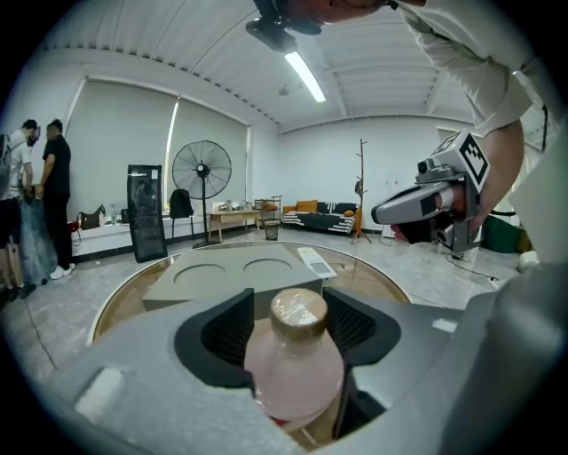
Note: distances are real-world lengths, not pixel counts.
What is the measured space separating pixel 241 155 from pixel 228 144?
409 mm

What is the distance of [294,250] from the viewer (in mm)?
478

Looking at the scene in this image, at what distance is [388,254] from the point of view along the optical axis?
4.913 ft

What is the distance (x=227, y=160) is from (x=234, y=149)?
1.423m

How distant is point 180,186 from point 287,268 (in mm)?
1869

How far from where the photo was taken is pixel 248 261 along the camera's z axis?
0.239m

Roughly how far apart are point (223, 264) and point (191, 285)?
0.072 m

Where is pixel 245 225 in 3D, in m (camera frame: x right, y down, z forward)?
(-0.905, -0.012, 2.934)

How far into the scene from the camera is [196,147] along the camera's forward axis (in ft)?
4.555

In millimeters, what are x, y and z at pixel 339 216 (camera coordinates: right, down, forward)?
(1038, -182, 2478)

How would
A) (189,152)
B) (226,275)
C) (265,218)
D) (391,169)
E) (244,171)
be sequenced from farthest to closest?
(265,218)
(244,171)
(391,169)
(189,152)
(226,275)

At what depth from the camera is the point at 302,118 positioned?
2.984m

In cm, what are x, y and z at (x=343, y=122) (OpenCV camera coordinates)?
(138.5, -250.8, 261.9)

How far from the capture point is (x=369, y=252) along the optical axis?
1.588 metres

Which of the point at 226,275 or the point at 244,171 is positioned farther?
the point at 244,171

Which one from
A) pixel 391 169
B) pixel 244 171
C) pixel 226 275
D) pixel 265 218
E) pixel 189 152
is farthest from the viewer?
pixel 265 218

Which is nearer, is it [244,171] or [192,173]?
[192,173]

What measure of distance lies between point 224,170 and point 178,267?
1.790m

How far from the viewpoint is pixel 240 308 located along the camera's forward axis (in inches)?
2.74

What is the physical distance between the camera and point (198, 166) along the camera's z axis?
57.87 inches

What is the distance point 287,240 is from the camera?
2.236m

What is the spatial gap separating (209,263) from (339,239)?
2.329 m

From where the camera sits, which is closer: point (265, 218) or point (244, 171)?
point (244, 171)
